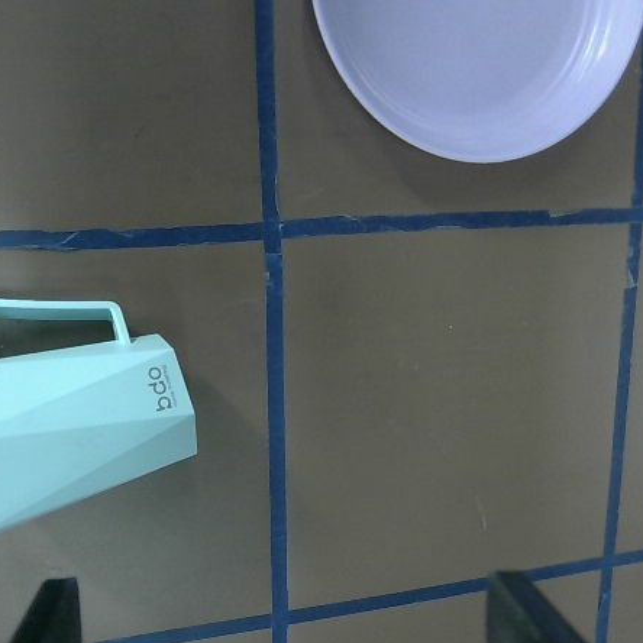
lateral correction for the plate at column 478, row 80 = Right: 13 cm
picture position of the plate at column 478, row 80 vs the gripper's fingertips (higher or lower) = Higher
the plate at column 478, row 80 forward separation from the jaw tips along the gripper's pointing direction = 24 cm
